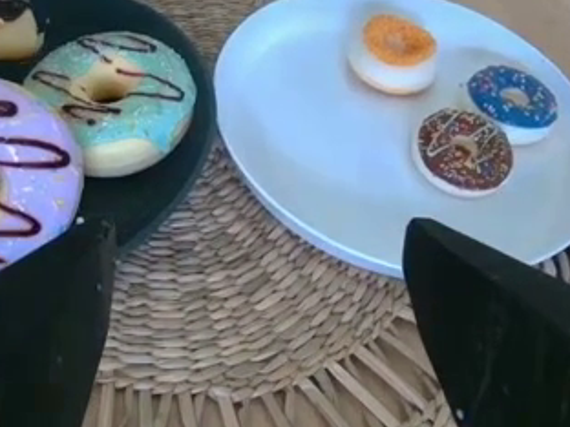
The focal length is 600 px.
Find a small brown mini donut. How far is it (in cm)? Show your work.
Position in the image: (463, 156)
Opposite edges: (415, 137), (510, 169)
Size in the image = sqrt((510 - 415)**2 + (169 - 137)**2) = 100 px
True size ~ 4.8 cm
Depth = focal length * true size / size in the image = 600 * 4.8 / 100 = 28.8 cm
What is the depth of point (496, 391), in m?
0.08
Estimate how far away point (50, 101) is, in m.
0.27
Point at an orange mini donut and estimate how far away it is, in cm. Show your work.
Position in the image: (395, 48)
Opposite edges: (359, 37), (436, 76)
Size in the image = sqrt((436 - 359)**2 + (76 - 37)**2) = 86 px
True size ~ 4.7 cm
Depth = focal length * true size / size in the image = 600 * 4.7 / 86 = 32.8 cm
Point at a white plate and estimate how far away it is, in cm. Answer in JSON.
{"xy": [316, 132], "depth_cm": 30.9}
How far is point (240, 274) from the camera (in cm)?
25.8
